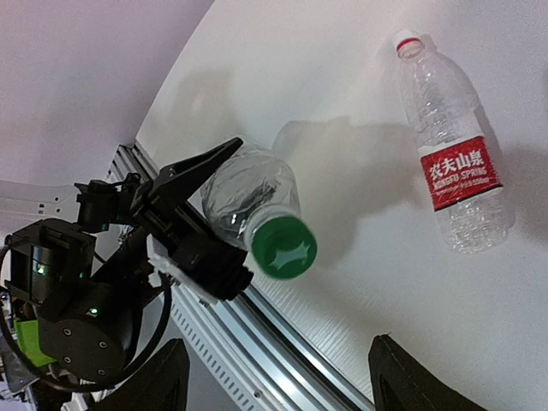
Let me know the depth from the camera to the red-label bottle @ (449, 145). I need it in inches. 8.3 inches or so.
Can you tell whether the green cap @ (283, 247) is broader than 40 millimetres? nope
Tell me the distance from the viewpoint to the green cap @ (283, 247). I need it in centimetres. It's 13.4 centimetres away.
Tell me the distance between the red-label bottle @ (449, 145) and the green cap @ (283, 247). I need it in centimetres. It comes to 17.4 centimetres.
